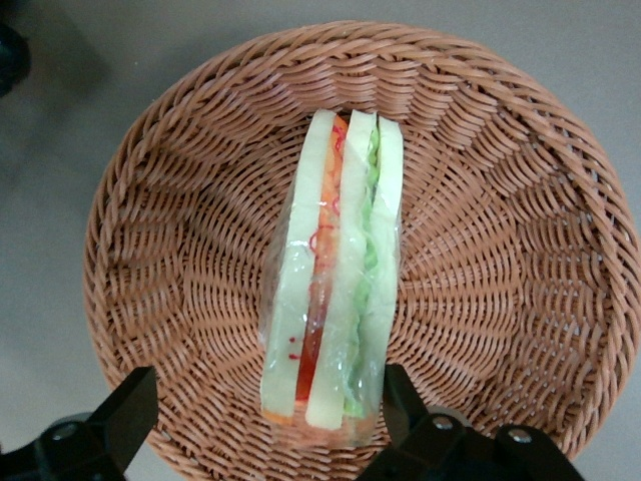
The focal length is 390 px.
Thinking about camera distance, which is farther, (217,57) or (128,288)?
(128,288)

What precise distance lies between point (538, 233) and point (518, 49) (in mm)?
103

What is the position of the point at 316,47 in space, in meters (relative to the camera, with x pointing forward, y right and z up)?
(0.173, -0.003, 0.088)

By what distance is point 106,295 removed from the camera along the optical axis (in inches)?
8.69

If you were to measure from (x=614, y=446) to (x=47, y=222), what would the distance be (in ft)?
1.38

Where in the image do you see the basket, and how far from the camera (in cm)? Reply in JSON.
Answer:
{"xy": [500, 252], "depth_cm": 22.8}

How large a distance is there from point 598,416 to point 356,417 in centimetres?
14.9

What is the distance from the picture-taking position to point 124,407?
12.1cm

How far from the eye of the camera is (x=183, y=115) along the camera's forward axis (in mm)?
189

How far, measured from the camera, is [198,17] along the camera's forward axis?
22.8 cm

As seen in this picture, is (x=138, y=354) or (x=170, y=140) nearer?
(x=170, y=140)

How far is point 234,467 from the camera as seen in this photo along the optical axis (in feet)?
0.83

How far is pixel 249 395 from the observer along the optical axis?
0.27 m

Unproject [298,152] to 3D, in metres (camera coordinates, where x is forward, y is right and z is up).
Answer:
(0.228, -0.014, 0.054)

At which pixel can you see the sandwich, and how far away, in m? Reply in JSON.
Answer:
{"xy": [335, 271], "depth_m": 0.155}

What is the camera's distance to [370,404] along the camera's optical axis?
0.451ft

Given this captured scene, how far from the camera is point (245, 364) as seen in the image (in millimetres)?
265

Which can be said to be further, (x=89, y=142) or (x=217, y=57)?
(x=89, y=142)

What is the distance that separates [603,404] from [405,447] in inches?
6.40
